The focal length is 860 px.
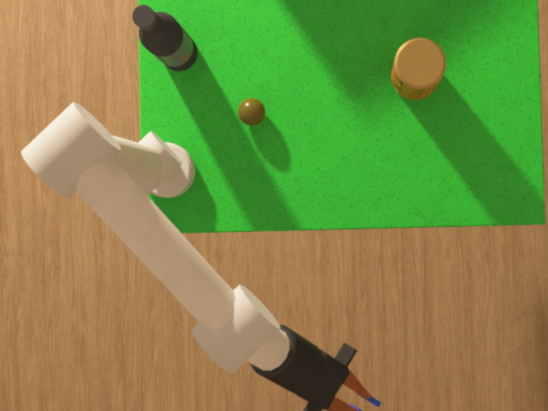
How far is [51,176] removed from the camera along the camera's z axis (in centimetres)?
82.8

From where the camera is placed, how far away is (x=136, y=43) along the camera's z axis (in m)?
2.303

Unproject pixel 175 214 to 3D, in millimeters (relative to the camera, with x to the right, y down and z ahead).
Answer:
(-156, 14, 1366)

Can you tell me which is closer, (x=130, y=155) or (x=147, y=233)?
(x=147, y=233)

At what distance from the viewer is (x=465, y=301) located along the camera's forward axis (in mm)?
2199

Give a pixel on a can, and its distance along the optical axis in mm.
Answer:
(418, 68), 1228 mm

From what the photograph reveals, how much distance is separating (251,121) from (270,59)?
0.111 metres

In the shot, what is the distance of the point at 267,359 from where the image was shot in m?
0.945

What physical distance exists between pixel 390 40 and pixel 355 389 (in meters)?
0.555

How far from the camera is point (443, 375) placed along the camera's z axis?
7.212 ft

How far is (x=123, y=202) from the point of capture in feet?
2.797

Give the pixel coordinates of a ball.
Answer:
[252, 111]

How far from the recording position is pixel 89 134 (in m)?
0.824

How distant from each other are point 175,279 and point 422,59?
0.547 meters

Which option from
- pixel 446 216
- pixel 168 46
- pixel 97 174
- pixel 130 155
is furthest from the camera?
pixel 446 216

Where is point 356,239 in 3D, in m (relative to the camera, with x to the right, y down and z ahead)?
(0.214, 0.088, 2.231)

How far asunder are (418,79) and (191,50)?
1.150ft

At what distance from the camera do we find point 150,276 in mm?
2279

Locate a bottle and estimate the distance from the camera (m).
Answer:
[165,38], 1.210 m
